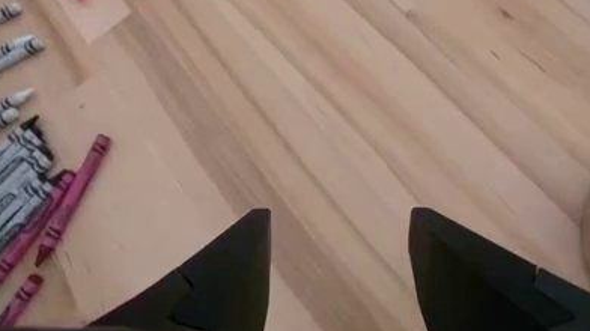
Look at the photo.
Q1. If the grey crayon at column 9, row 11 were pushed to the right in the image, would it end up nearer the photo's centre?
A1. yes

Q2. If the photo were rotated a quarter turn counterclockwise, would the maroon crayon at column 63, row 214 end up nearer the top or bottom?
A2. bottom

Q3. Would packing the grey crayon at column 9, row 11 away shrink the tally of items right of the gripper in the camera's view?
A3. no

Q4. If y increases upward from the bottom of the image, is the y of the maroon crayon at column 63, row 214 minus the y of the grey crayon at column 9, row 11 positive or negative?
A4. negative

